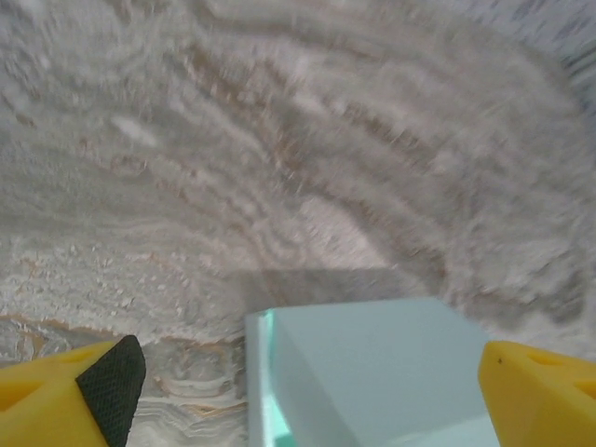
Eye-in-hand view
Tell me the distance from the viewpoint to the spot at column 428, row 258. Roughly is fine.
0.36 m

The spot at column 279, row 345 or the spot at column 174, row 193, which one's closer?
the spot at column 279, row 345

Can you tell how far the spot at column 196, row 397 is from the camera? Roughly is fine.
0.23 m

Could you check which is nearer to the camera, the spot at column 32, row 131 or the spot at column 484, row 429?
the spot at column 484, row 429

